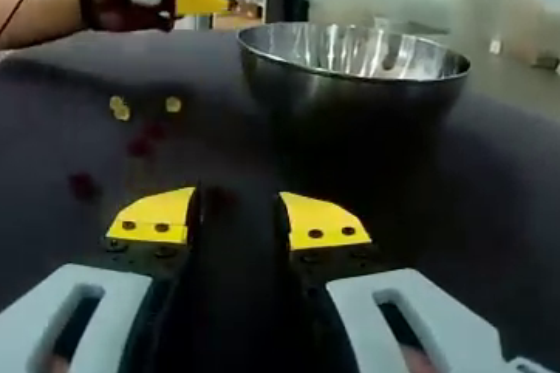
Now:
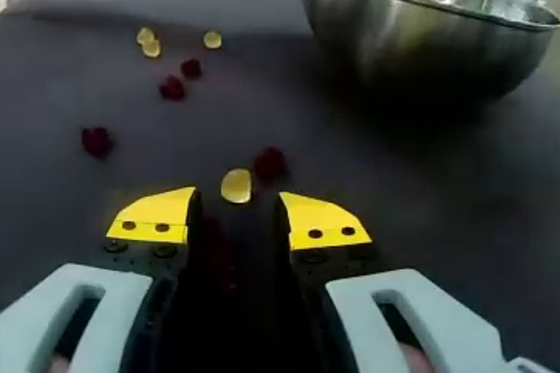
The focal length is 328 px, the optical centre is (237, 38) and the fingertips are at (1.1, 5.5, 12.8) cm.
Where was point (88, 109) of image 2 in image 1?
[70, 163]
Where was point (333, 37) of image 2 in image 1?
[270, 102]
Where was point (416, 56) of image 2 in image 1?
[338, 115]
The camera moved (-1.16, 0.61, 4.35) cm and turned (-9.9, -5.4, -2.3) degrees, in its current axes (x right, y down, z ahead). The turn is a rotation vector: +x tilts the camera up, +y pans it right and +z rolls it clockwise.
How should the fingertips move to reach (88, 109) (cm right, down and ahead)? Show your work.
Same point in image 1: (70, 163)
Lens distortion: too large to triangulate
Depth ≈ 17.9 cm
Right of the camera ≈ -8.9 cm
Down from the camera ≈ 4.3 cm
From the fingertips = (right, down, depth) - fingertips = (-8.9, 4.3, 17.9) - (1.1, 5.5, 12.8) = (-10.0, -1.2, 5.1) cm
Between the fingers? no
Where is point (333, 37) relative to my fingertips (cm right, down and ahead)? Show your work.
Same point in image 1: (270, 102)
Lens distortion: small
Without the rotation = (270, 102) rotated by (9.9, 5.4, 2.3) degrees = (299, 47)
Parallax in x = 299 - 333 = -34 px
Pixels from centre = 299 - 237 = 62 px
Depth = (focal length × move right - pixels from centre × move ahead) / parallax = (328 × (-1.16) - 62 × 4.35) / (-34) = (-380.48 - 269.7) / (-34) = -650.18 / (-34) = 19.1 cm
Right of the camera = (x - centre x) × depth / focal length = (333 - 237) × 19.1 / 328 = 5.6 cm
Down from the camera = (y - centre y) × depth / focal length = (37 - 38) × 19.1 / 328 = -0.1 cm
From the fingertips = (right, down, depth) - fingertips = (5.6, -0.1, 19.1) - (1.1, 5.5, 12.8) = (4.5, -5.6, 6.3) cm
Between the fingers? no
